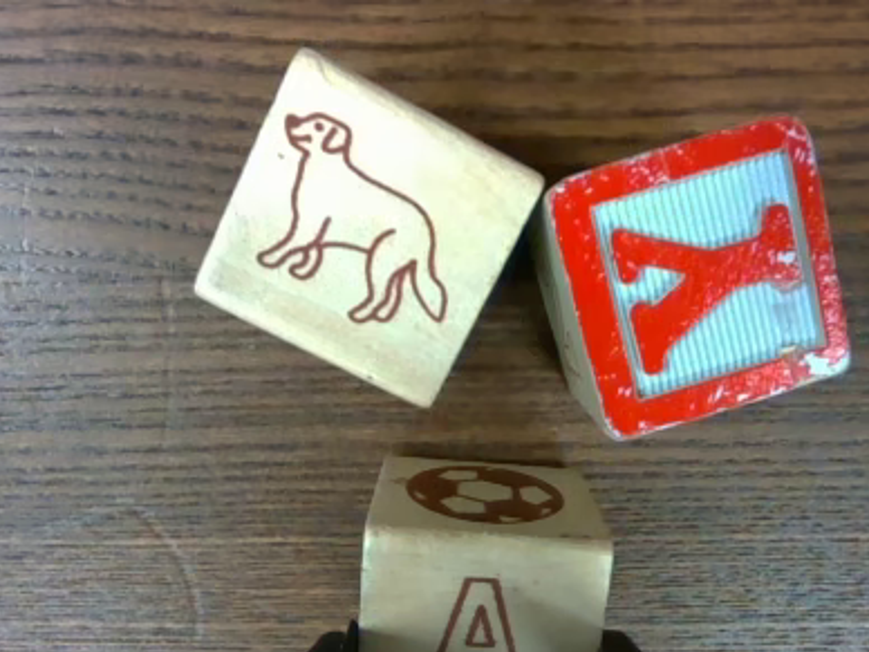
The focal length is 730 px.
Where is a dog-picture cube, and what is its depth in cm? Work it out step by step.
Pixel: (377, 213)
Opposite edges: (245, 169), (490, 291)
Apparent span = √((490 - 245)² + (291 - 169)²) = 274 px
Physical span ≈ 2.9 cm
Distance = focal length × physical span / apparent span = 730 × 2.9 / 274 = 7.7 cm
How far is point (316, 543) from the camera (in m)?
0.118
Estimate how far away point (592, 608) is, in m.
0.088
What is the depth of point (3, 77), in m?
0.102
